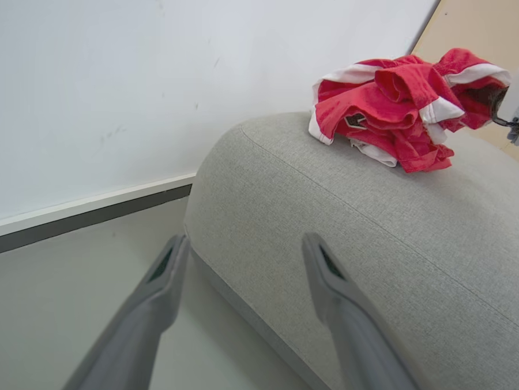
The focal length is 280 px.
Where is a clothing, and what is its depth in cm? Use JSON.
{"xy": [388, 103], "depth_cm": 34.5}
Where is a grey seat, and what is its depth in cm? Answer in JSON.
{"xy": [444, 240], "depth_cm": 30.4}
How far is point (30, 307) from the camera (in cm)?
44.1
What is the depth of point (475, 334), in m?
0.268
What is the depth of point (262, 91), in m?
0.760
